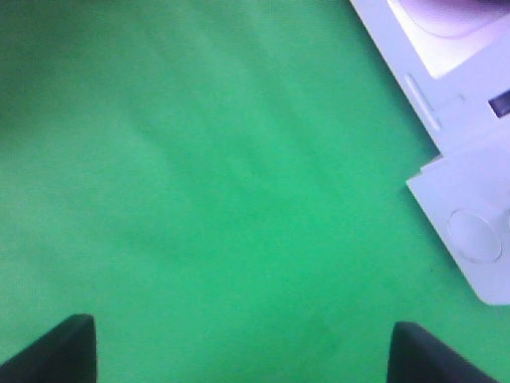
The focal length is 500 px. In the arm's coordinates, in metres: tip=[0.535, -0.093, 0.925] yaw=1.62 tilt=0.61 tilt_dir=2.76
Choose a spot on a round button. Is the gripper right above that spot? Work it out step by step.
Round button: at (475, 238)
Where the gripper would land: (158, 332)
Error right in the picture ≈ 0.162 m
Error up in the picture ≈ 0.050 m
Picture right, in the arm's axes = (cos(yaw), sin(yaw)) = (cos(1.62), sin(1.62)) = (-0.049, 0.999)
Picture up, in the arm's axes = (-sin(yaw), cos(yaw)) = (-0.999, -0.049)
Move = error right × picture right + error up × picture up = 0.162 × (-0.049, 0.999) + 0.050 × (-0.999, -0.049) = (-0.058, 0.159) m
New position = tip + move = (0.535, -0.093) + (-0.058, 0.159) = (0.477, 0.066) m
Distance to move = √((-0.058)² + 0.159²) = 0.169 m
Lined up (within 0.02 m)? 0.169 ≥ 0.02, so no
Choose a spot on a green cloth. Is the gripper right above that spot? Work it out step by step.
Green cloth: at (181, 171)
Where the gripper would land: (158, 332)
Error right in the picture ≈ 0.011 m
Error up in the picture ≈ 0.093 m
Picture right, in the arm's axes = (cos(yaw), sin(yaw)) = (cos(1.62), sin(1.62)) = (-0.049, 0.999)
Picture up, in the arm's axes = (-sin(yaw), cos(yaw)) = (-0.999, -0.049)
Move = error right × picture right + error up × picture up = 0.011 × (-0.049, 0.999) + 0.093 × (-0.999, -0.049) = (-0.093, 0.006) m
New position = tip + move = (0.535, -0.093) + (-0.093, 0.006) = (0.442, -0.087) m
Distance to move = √((-0.093)² + 0.006²) = 0.093 m
Lined up (within 0.02 m)? 0.093 ≥ 0.02, so no
